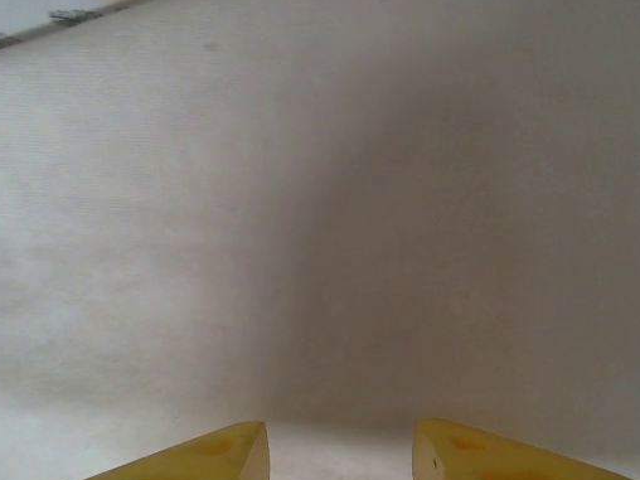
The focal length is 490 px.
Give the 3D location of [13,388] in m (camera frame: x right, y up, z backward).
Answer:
(-0.077, -0.037, -0.123)

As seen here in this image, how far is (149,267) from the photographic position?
11.2 cm

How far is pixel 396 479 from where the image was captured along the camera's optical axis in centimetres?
10.5

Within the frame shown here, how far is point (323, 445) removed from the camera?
10.8cm

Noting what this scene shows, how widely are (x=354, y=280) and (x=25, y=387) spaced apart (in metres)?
0.09

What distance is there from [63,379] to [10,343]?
0.054 ft

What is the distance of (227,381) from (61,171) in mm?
61

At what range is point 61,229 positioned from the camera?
4.53 inches

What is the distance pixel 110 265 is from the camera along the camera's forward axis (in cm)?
11.3

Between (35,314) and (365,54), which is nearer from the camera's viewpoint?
(365,54)

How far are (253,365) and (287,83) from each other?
61 mm

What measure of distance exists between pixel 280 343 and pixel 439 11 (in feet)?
0.24

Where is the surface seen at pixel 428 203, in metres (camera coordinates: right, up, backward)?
(0.022, 0.007, -0.098)

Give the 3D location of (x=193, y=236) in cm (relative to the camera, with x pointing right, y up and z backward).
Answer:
(-2.8, 0.1, -10.9)

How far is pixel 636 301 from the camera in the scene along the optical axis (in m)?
0.09

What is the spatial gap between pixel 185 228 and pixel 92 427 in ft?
0.18

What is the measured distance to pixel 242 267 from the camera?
10.7cm

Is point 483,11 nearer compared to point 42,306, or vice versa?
point 483,11

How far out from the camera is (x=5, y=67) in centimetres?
11.3

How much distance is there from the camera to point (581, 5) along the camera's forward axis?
89 mm
